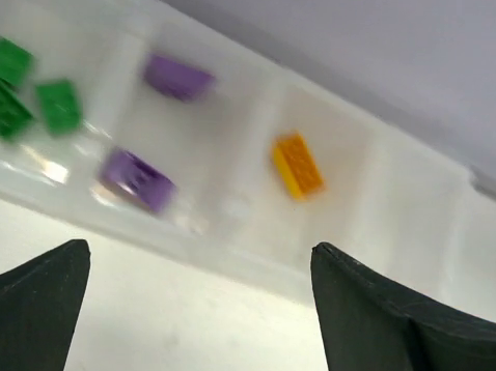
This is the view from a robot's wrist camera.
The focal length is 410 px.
sideways alignment to the green brick located at x=57, y=96:
left 5.0 in
closest to fingertips between the orange-yellow brick located at x=291, y=155 and the purple brick located at x=131, y=176:
the purple brick
the green brick located at x=57, y=96 forward offset from the jaw tips along the gripper's pointing direction:
8.2 in
